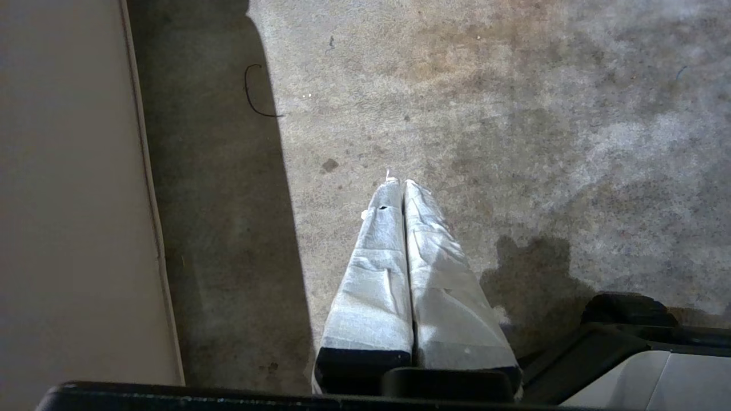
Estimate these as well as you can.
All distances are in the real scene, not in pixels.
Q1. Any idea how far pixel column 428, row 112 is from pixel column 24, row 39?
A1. 457 mm

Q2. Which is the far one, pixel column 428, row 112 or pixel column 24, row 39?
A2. pixel column 428, row 112

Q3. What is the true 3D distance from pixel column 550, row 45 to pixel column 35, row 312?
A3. 677 mm

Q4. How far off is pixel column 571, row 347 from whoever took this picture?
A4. 371 mm

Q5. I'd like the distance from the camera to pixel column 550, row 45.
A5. 555 mm

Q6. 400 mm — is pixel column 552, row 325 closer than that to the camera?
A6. no

